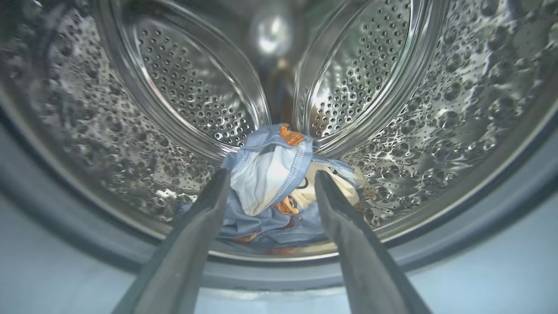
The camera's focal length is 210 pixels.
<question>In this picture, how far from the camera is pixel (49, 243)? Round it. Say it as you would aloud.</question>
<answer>thirteen centimetres</answer>
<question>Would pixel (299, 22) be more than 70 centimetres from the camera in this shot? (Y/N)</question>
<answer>N</answer>
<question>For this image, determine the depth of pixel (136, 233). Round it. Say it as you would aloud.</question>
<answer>eighteen centimetres</answer>
